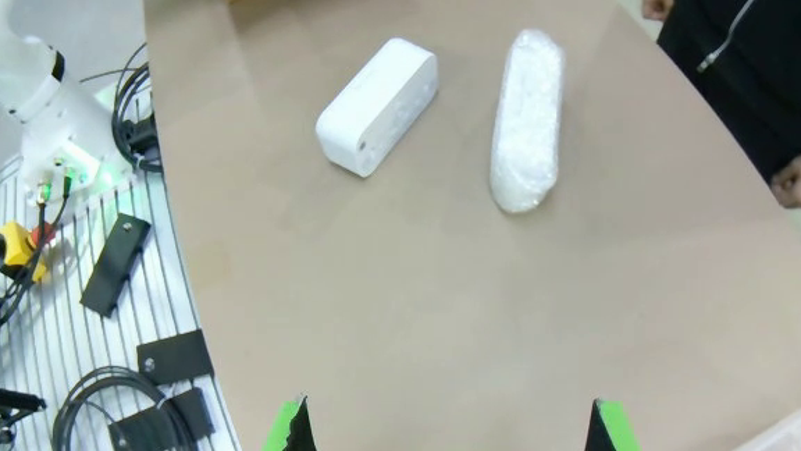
The length of the plain white brick at (378, 106) is what? In inches, please. -> 5.6 inches
Tell me the distance from the camera to the plain white brick at (378, 106). In inches, please. -> 17.2 inches
